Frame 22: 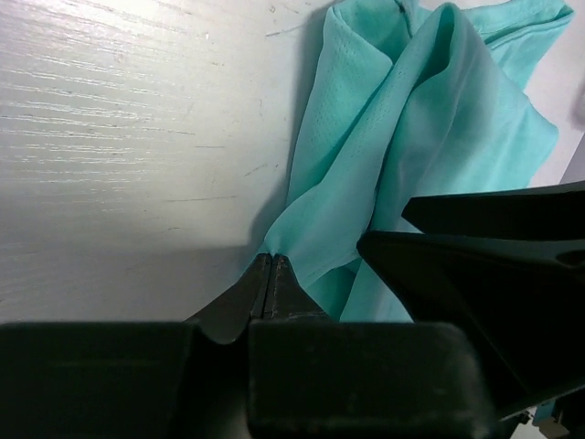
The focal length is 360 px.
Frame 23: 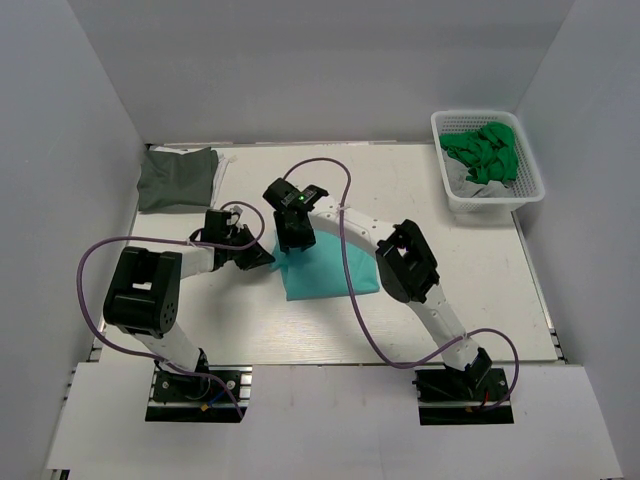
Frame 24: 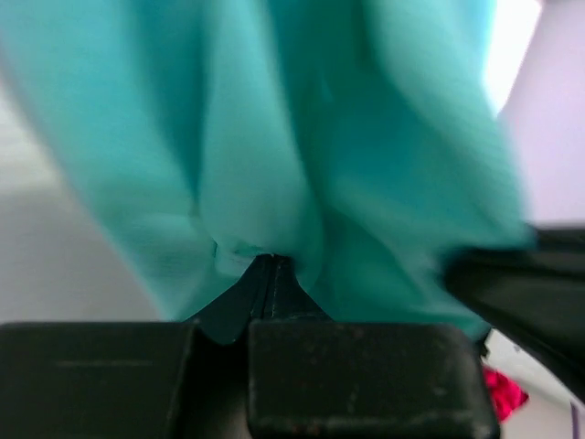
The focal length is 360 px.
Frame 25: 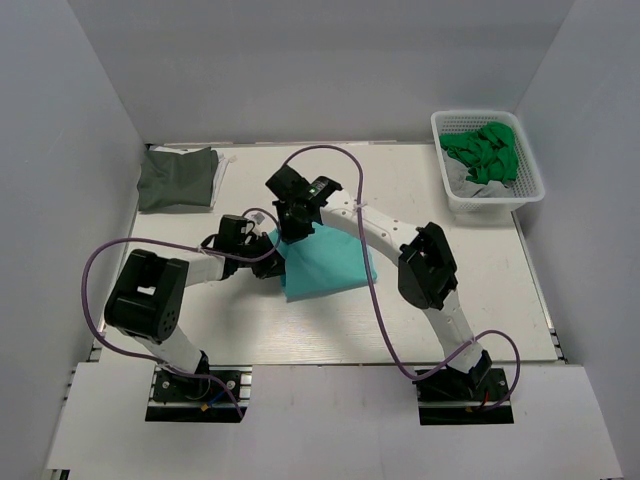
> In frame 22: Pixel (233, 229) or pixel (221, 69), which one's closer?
Pixel (221, 69)
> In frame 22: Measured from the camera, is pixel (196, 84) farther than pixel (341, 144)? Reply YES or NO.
NO
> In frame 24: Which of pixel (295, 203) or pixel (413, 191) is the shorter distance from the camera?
Pixel (413, 191)
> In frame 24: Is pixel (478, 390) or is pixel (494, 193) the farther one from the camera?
Pixel (494, 193)
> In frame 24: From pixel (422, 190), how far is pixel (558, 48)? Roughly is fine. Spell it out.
Sixty-seven centimetres
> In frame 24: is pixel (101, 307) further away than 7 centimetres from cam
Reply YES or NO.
YES
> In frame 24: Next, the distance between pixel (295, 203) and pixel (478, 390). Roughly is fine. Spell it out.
Nine centimetres
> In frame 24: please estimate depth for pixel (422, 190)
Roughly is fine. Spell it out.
Nine centimetres
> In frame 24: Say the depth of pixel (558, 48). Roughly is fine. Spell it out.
Fifty-six centimetres
